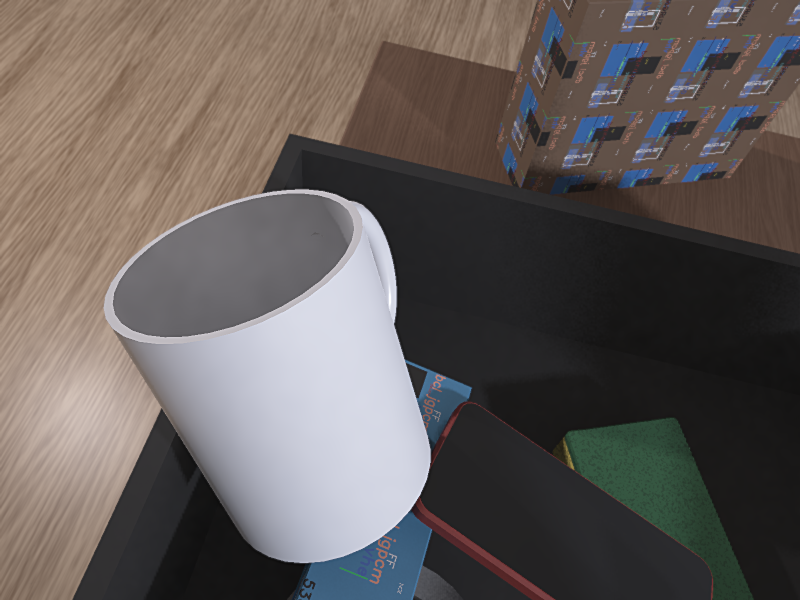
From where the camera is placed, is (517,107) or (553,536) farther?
(517,107)

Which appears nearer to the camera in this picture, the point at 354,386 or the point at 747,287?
the point at 354,386

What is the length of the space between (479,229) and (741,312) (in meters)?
0.161

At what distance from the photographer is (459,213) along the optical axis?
368 mm

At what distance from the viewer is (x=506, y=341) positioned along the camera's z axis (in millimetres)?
439

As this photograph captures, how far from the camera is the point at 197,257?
260 mm

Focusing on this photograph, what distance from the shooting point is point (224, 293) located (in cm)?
27.3

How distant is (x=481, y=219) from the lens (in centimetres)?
36.8

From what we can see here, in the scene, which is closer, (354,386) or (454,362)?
(354,386)

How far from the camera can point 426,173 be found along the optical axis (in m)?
0.354

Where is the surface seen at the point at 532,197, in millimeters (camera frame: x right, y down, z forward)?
(71, -55, 353)

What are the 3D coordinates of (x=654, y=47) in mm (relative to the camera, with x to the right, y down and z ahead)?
(160, -159, 415)

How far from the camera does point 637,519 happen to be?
1.023ft

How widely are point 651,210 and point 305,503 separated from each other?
400 mm

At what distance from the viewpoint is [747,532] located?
385 millimetres

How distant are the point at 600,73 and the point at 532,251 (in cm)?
13.6

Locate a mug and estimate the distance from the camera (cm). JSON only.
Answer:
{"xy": [284, 378], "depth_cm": 19.9}

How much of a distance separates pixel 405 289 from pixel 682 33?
0.236m
